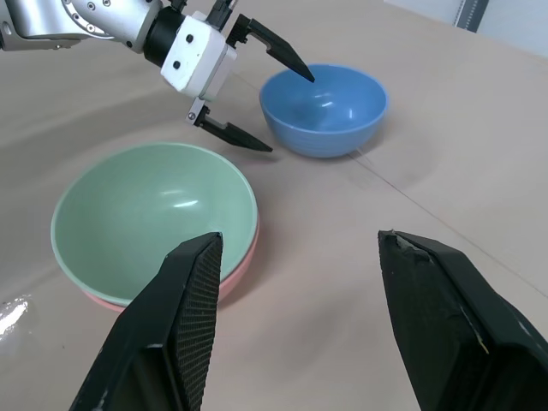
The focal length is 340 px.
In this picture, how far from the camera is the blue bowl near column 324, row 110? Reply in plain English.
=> The blue bowl near column 324, row 110 appears at a camera distance of 16 in.
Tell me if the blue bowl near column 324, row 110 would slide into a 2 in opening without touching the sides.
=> no
